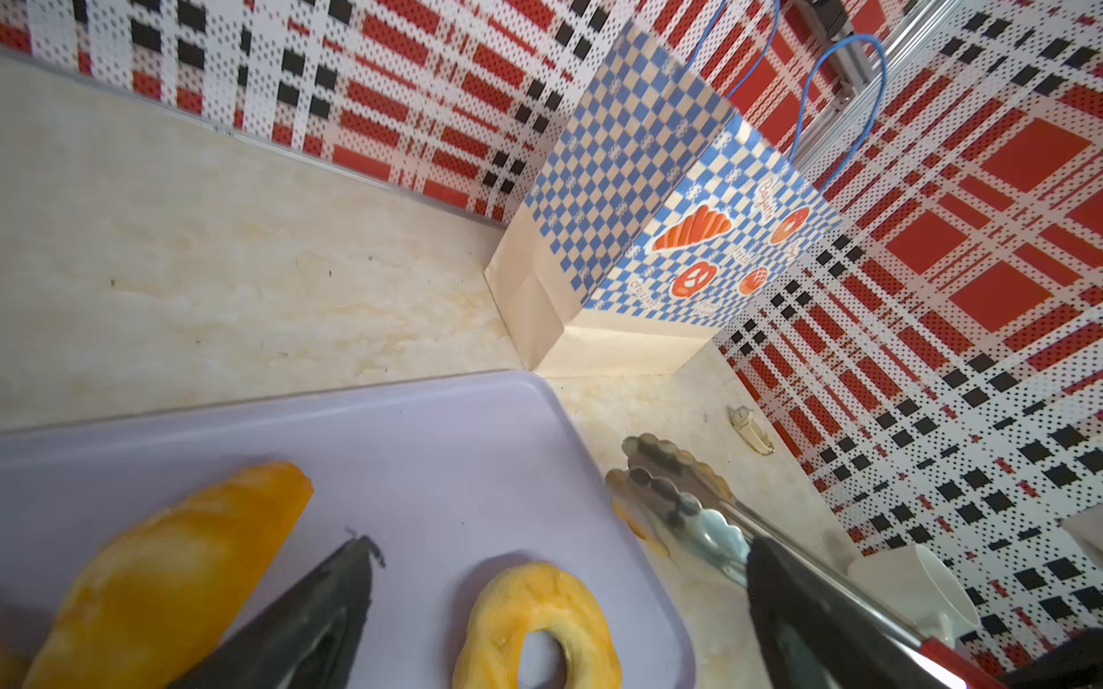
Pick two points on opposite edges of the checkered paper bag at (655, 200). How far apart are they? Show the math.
Actual span: about 27.0 cm
Edge pixels: (514, 342), (740, 116)
Span in pixels = sqrt((740 - 514)^2 + (342 - 116)^2) = 320 px
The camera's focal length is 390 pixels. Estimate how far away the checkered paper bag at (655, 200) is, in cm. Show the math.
Depth = focal length * actual span / span in pixels = 390 * 27.0 / 320 = 32.9 cm
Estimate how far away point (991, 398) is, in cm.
52.9
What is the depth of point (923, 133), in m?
0.611
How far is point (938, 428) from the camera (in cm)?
56.6
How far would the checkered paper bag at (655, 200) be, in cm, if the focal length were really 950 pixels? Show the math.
Depth = focal length * actual span / span in pixels = 950 * 27.0 / 320 = 80.2 cm
